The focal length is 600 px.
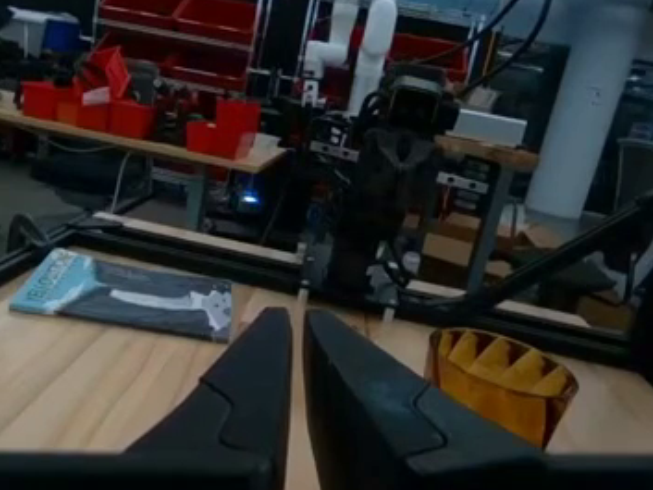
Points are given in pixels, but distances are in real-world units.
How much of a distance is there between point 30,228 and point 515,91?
16.920 feet

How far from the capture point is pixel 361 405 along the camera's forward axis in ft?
0.239

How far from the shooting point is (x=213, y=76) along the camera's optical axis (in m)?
3.550

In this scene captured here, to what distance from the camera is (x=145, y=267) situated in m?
0.735

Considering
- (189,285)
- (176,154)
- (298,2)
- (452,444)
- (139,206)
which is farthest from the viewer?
(298,2)

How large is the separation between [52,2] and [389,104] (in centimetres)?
499.4

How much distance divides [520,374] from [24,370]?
37.2cm

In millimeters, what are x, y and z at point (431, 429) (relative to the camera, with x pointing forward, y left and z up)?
(66, -11, -20)

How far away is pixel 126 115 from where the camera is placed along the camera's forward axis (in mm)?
2248

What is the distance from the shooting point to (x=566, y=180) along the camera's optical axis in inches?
210.77

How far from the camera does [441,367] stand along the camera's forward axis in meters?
0.381

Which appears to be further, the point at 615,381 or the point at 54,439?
the point at 615,381

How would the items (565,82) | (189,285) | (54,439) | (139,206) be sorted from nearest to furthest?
(54,439) < (189,285) < (139,206) < (565,82)

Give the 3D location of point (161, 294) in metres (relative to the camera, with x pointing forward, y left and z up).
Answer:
(0.648, 0.184, -0.055)

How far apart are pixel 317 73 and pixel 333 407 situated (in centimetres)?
239.4

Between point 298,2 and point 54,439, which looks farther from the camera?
point 298,2

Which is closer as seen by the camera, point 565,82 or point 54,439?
point 54,439

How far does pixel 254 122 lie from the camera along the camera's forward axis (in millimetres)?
2309

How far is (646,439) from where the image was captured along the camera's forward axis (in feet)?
1.982

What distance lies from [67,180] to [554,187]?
4055 mm

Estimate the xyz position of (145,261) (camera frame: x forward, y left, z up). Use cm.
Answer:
(76.7, 24.0, -2.2)

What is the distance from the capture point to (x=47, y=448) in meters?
0.375

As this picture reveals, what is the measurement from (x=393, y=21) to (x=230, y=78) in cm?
162.2
